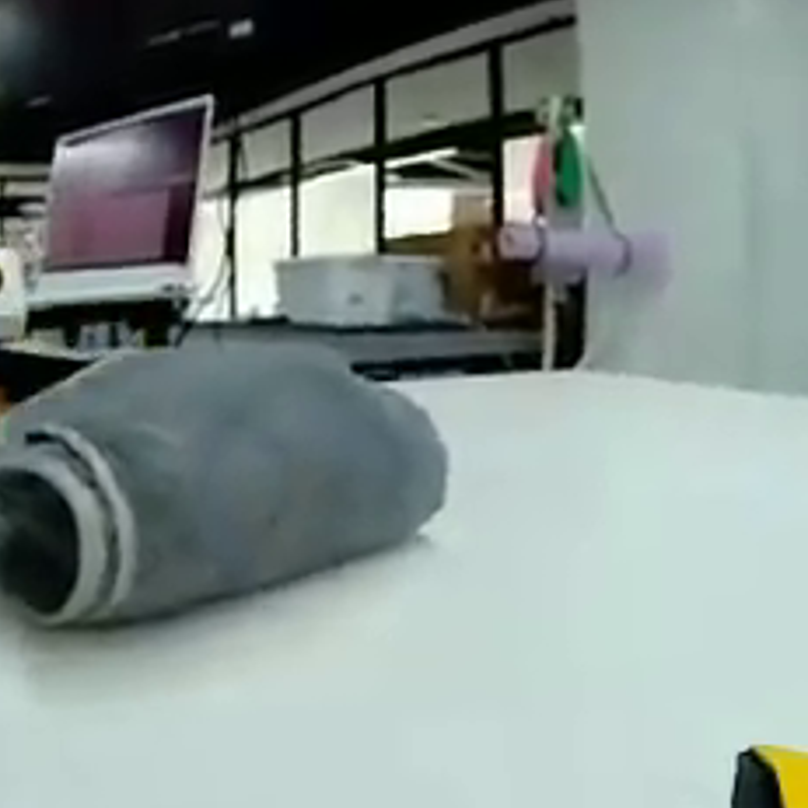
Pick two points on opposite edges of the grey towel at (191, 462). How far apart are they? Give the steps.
True size ≈ 9.8 cm
Opposite edges: (162, 352), (228, 595)
Size in pixels = sqrt((228 - 162)^2 + (595 - 352)^2) = 252 px
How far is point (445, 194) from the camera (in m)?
4.39
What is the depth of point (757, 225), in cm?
223.8
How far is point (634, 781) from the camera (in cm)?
15.7
